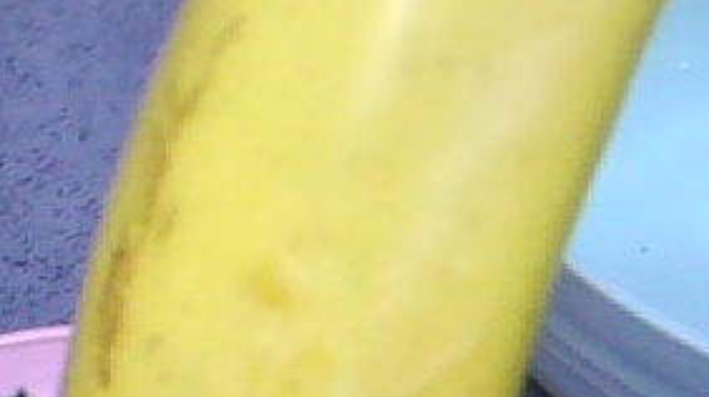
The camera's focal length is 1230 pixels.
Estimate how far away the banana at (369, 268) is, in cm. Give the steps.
True span ≈ 3.5 cm
Opposite edges: (114, 196), (540, 317)
Span in pixels = √((540 − 114)² + (317 − 196)²) = 443 px
Distance = focal length × true span / span in pixels = 1230 × 3.5 / 443 = 9.7 cm
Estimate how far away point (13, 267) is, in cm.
34.5
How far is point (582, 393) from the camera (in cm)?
25.8
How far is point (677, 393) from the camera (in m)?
0.227
